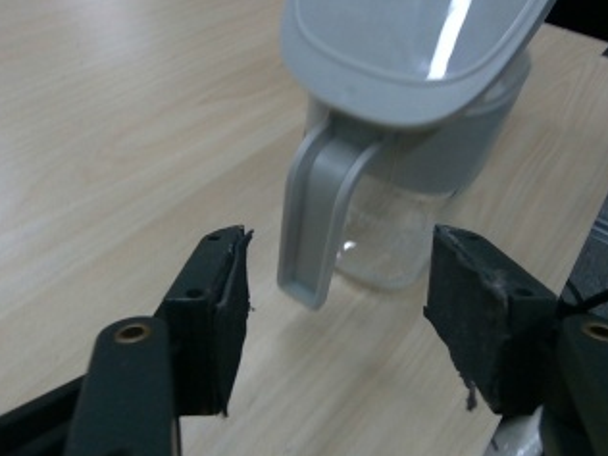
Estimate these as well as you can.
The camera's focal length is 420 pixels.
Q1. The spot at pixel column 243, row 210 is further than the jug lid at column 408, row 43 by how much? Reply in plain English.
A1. Along the optical axis, the spot at pixel column 243, row 210 is offset behind the jug lid at column 408, row 43 by 4.5 inches.

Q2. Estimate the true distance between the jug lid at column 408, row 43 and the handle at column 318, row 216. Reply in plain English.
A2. The segment joining the jug lid at column 408, row 43 and the handle at column 318, row 216 has a length of 2.5 inches.

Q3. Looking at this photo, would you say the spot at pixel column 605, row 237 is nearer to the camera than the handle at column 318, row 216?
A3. no

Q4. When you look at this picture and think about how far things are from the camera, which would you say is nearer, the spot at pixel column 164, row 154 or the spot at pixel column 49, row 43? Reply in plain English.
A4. Between the spot at pixel column 164, row 154 and the spot at pixel column 49, row 43, the one closer to the camera is the spot at pixel column 164, row 154.

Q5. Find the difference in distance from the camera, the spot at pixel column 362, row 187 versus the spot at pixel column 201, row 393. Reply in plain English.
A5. Compared with the spot at pixel column 201, row 393, the spot at pixel column 362, row 187 is farther from the lens by 3.4 inches.

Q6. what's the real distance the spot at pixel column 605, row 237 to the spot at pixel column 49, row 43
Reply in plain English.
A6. The actual distance between the spot at pixel column 605, row 237 and the spot at pixel column 49, row 43 is close to 47.5 inches.

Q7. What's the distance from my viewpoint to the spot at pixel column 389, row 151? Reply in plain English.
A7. The depth at the spot at pixel column 389, row 151 is 5.5 inches.

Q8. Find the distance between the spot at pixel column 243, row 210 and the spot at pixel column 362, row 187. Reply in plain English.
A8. The distance from the spot at pixel column 243, row 210 to the spot at pixel column 362, row 187 is 3.8 inches.

